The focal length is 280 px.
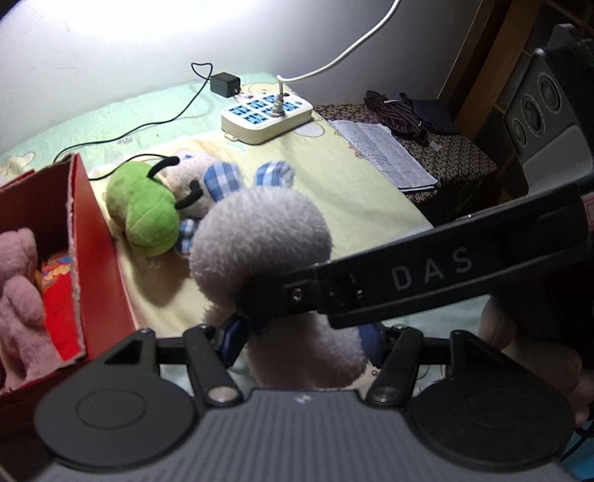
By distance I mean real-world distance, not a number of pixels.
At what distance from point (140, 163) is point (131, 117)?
0.29 m

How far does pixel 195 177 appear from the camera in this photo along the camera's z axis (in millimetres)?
274

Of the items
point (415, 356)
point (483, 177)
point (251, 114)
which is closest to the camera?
point (415, 356)

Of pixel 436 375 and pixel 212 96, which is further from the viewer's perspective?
pixel 212 96

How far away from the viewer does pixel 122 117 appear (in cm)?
43.3

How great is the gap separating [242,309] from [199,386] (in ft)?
0.21

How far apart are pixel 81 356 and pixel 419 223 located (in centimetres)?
43.1

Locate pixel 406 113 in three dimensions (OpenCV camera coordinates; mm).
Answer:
(340, -453, 816)

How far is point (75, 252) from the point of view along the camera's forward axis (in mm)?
128

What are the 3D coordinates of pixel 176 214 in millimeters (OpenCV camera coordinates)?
(-127, -32, 248)

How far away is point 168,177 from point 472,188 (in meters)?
1.03

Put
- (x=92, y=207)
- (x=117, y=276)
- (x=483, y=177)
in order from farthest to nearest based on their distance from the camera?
(x=483, y=177)
(x=117, y=276)
(x=92, y=207)

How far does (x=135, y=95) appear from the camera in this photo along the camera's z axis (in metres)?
0.49

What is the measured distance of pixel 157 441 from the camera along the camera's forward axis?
4.1cm

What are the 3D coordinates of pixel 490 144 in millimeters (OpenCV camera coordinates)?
(939, -523, 1113)

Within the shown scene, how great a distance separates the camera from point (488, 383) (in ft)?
0.19

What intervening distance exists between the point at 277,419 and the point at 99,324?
14.2cm

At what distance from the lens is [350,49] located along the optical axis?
24.7 cm

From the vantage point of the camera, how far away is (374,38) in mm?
706

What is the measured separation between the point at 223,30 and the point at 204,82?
144 millimetres

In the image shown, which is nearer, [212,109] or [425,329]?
[425,329]

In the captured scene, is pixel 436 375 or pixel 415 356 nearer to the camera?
pixel 415 356

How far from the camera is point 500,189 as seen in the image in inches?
44.55
